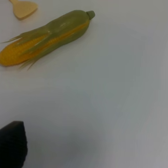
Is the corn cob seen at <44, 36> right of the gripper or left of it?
left
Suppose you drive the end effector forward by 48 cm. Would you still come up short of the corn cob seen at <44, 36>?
nope
